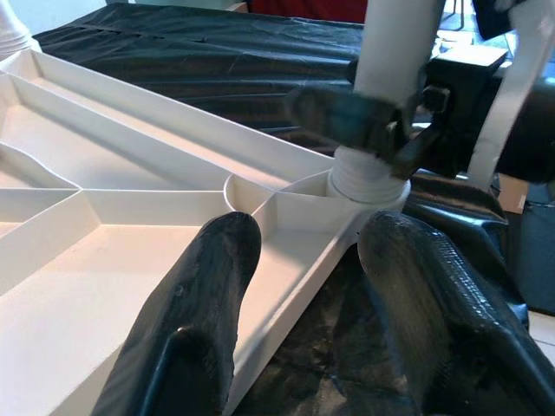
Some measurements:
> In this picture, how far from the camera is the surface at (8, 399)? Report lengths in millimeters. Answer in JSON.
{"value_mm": 137}
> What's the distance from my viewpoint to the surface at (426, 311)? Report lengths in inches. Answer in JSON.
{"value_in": 2.6}
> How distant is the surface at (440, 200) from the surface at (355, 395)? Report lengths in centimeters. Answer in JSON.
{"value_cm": 14.6}
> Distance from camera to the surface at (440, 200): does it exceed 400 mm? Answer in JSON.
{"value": false}
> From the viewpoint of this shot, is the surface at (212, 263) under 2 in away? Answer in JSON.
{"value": false}
